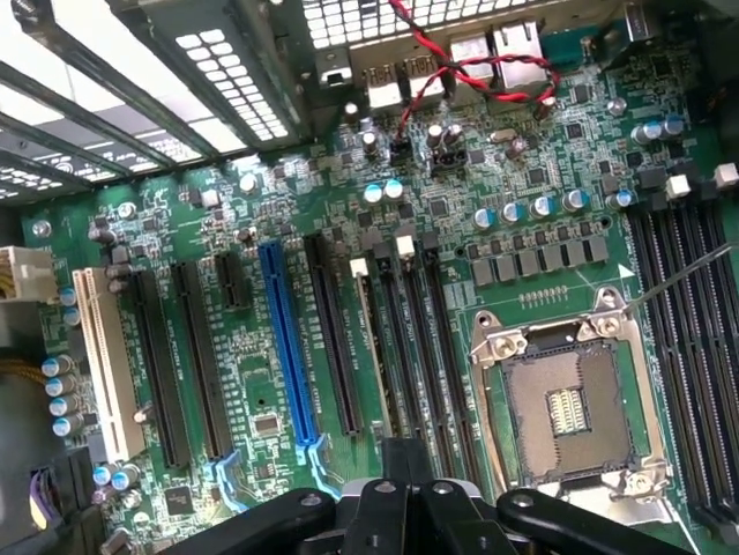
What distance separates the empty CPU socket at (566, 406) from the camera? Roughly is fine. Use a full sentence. The photo places the empty CPU socket at (566, 406) at a depth of 8 inches.
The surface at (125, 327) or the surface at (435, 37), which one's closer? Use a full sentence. Between the surface at (435, 37) and the surface at (125, 327), the lens is nearest to the surface at (435, 37).
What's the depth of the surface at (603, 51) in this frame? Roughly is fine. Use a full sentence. The surface at (603, 51) has a depth from the camera of 8 inches.
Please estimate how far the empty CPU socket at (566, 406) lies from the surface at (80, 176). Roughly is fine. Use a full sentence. The distance of the empty CPU socket at (566, 406) from the surface at (80, 176) is about 9 inches.
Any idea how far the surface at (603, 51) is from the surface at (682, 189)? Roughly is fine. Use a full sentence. The straight-line distance between the surface at (603, 51) and the surface at (682, 189) is 3 inches.
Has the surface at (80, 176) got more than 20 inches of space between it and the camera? No.
